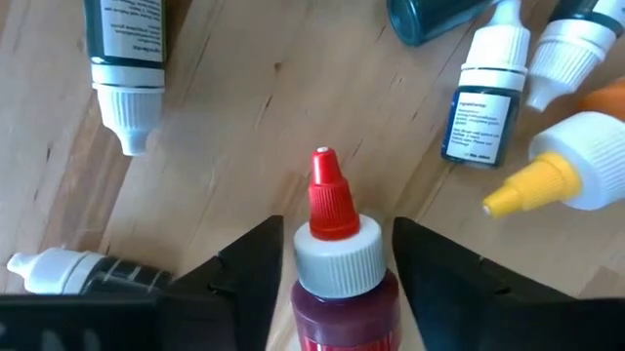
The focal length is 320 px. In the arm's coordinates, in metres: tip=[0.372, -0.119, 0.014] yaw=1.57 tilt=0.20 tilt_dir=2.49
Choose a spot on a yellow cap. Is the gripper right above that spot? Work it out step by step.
Yellow cap: at (545, 183)
Where the gripper would land: (343, 232)
Gap right in the image ~ 0.054 m
Gap up in the image ~ 0.020 m
Image right, in the arm's axes = (cos(yaw), sin(yaw)) = (cos(1.57), sin(1.57)) = (0.001, 1.000)
Image up, in the arm's axes = (-sin(yaw), cos(yaw)) = (-1.000, 0.001)
Move = gap right * image right + gap up * image up = 0.054 * (0.001, 1.000) + 0.020 * (-1.000, 0.001) = (-0.020, 0.054) m
Goal = tip + move = (0.372, -0.119) + (-0.020, 0.054) = (0.352, -0.065) m
Length of the move = sqrt((-0.020)**2 + 0.054**2) = 0.058 m
Lined up (within 0.02 m)? 0.058 >= 0.02, so no
